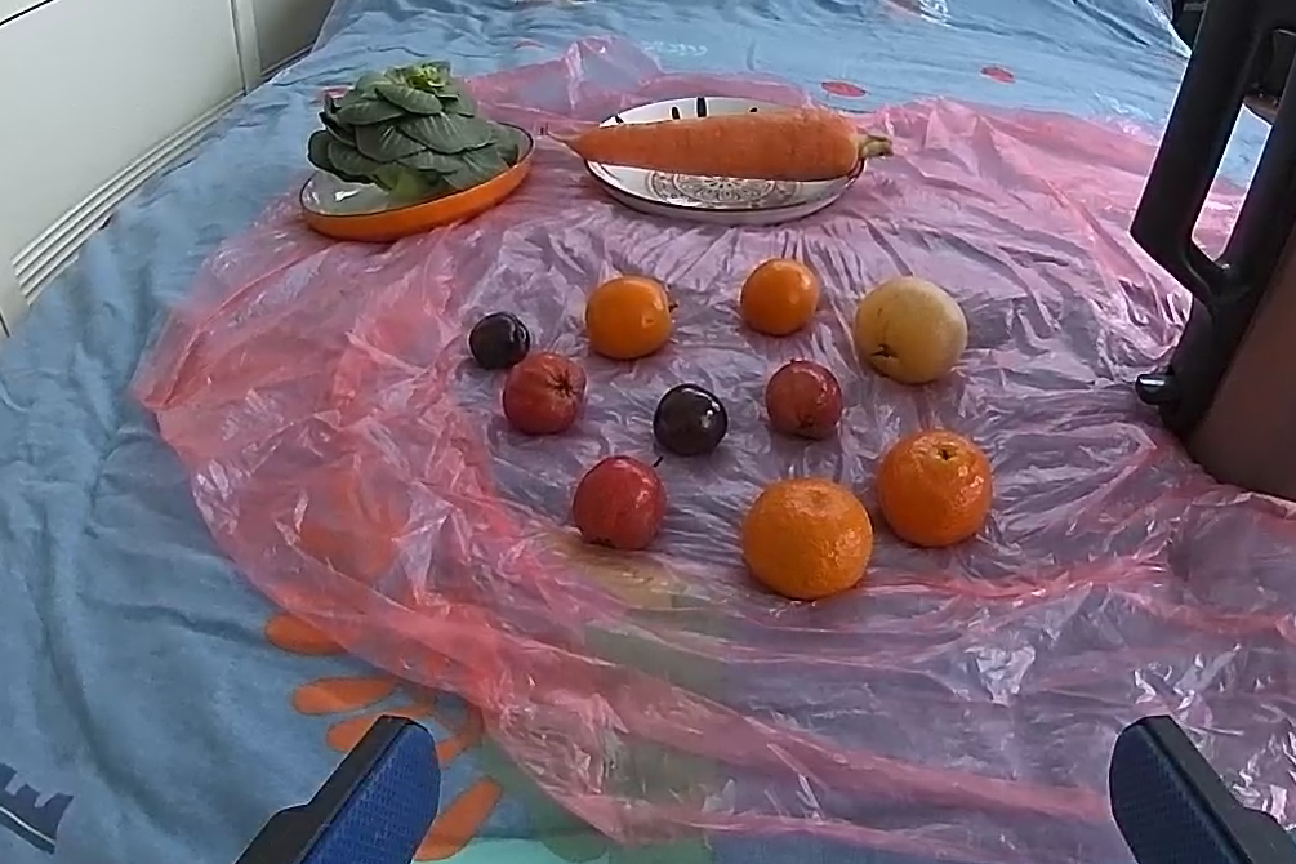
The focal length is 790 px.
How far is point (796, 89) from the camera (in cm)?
59.4
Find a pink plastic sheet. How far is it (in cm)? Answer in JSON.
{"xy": [947, 708], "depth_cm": 24.2}
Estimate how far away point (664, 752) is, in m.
0.226
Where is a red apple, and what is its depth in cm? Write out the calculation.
Position in the image: (546, 388)
Edge pixels: (543, 352), (543, 433)
Size in the image = 433 − 352 = 81 px
Real size ≈ 3.3 cm
Depth = focal length × real size / size in the image = 790 × 3.3 / 81 = 32.2 cm
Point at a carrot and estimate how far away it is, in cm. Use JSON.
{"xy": [804, 143], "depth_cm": 48.0}
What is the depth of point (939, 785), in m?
0.221
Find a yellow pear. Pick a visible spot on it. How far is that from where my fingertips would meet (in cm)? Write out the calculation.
Where the fingertips would meet: pixel (766, 699), depth ≈ 13.1 cm
Yellow pear: pixel (911, 324), depth ≈ 34.8 cm
Forward = object depth − fingertip depth = 34.8 − 13.1 = 21.7 cm
Right of the fingertips ≈ 6.5 cm
Down from the fingertips ≈ -11.1 cm
Straight-line distance = √(forward² + right² + down²) = √(21.7² + 6.5² + (-11.1)²) = 25.2 cm
